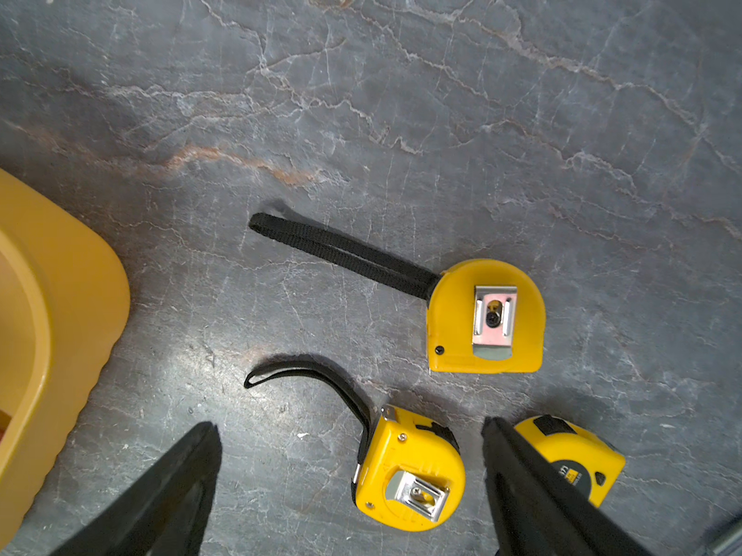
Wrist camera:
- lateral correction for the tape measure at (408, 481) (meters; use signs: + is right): 0.03
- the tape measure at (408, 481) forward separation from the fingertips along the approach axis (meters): 0.04
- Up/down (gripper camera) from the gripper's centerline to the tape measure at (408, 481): down
